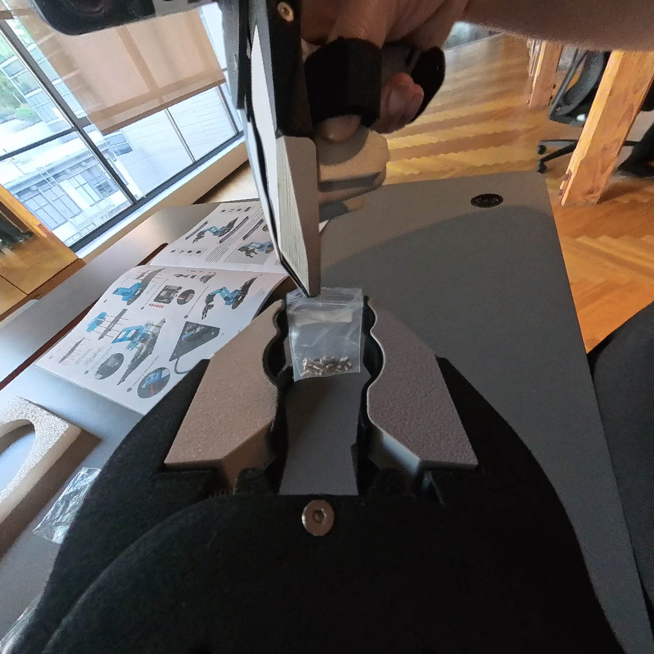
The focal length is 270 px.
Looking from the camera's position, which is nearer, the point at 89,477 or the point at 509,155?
the point at 89,477

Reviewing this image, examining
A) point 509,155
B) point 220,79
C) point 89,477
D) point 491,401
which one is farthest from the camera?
point 220,79

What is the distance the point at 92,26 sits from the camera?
125mm

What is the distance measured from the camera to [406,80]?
0.14m

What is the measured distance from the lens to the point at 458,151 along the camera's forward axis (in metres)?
2.98

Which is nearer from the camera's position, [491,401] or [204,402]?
[204,402]

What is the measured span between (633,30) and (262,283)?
1.132ft

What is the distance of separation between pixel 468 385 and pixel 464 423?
0.01m

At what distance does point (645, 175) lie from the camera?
1.90 metres

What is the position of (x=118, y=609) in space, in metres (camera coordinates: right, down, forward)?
(-0.031, 0.042, 0.040)

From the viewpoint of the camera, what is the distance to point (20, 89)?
2.44m

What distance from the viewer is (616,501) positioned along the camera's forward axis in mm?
140

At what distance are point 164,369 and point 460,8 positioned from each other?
35.0cm

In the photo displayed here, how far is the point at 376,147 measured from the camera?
0.13m

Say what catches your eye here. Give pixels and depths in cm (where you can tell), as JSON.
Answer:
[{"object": "grey table", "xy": [460, 283], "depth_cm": 26.7}, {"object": "open manual", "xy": [141, 325], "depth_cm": 34.5}, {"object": "small clear zip bag", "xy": [325, 339]}]

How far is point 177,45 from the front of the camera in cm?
343.7

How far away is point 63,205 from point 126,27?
205.0 centimetres

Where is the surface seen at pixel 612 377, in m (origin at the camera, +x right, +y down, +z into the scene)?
(0.179, 0.032, 0.172)
